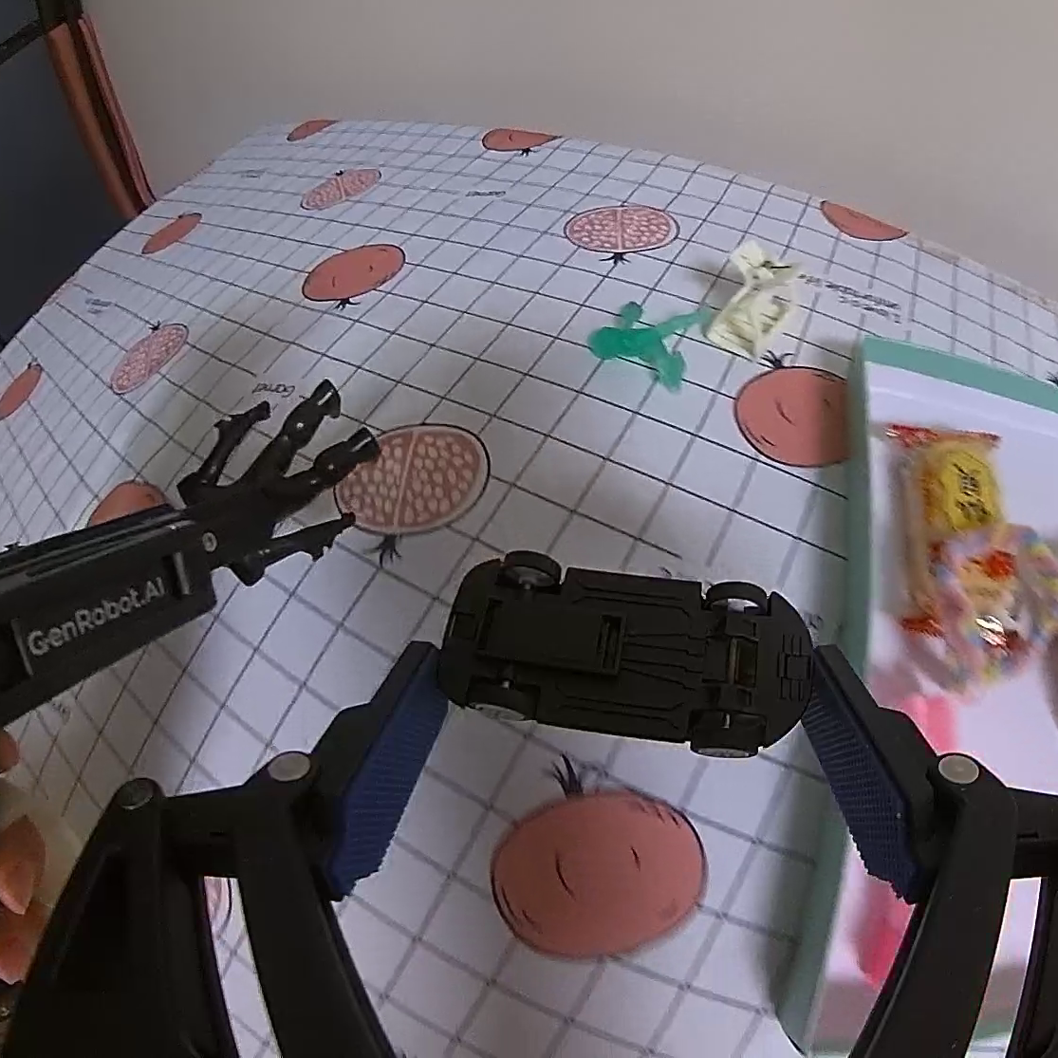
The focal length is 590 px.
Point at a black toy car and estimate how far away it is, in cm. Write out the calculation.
Location: (621, 660)
Endpoints: (616, 735), (639, 575)
Apparent size = √((639 − 616)² + (735 − 575)²) = 162 px
True size ≈ 3.2 cm
Depth = focal length × true size / apparent size = 590 × 3.2 / 162 = 11.7 cm
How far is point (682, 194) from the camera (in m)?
0.372
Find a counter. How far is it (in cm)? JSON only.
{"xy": [455, 357], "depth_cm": 28.4}
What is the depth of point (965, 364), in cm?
24.6
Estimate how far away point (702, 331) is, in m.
0.293
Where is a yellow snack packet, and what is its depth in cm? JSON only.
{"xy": [954, 490], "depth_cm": 20.7}
